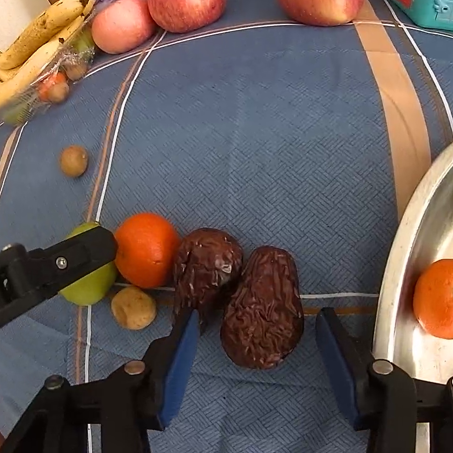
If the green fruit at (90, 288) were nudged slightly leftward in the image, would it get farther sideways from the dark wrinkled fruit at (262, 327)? Yes
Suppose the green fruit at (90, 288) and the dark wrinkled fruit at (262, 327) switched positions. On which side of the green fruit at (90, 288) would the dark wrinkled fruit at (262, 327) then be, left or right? Left
